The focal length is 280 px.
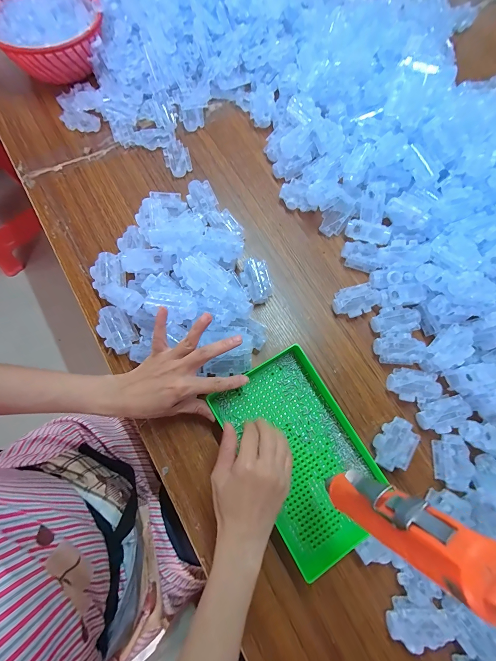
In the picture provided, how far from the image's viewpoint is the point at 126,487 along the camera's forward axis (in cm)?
45.1

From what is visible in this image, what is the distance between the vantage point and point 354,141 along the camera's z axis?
48.8 centimetres

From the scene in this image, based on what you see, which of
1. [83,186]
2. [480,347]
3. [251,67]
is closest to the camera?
[480,347]

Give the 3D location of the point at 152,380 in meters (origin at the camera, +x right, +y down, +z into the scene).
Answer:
(-0.113, 0.059, 0.338)

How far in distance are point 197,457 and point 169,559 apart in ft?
0.574

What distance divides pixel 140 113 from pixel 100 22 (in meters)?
0.153

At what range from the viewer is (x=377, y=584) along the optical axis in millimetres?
357

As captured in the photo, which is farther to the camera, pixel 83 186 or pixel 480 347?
pixel 83 186

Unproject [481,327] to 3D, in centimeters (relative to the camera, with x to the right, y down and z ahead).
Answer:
(33.8, -0.4, 41.0)

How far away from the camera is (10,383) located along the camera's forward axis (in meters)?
0.300

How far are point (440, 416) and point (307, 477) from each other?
203mm

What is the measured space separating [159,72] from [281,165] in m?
0.272

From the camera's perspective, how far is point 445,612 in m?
0.337

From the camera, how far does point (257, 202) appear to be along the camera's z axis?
0.502 metres

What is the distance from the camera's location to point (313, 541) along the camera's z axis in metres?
0.354

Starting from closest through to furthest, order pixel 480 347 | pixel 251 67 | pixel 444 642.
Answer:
pixel 444 642 < pixel 480 347 < pixel 251 67

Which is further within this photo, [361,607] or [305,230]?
[305,230]

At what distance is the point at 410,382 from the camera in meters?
0.404

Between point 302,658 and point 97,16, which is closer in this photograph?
point 302,658

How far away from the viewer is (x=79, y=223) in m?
0.465

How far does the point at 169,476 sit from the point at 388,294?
41.0 cm

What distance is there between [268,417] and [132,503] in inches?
9.20

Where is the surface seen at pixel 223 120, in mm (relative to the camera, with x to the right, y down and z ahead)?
(-47, -399, 541)
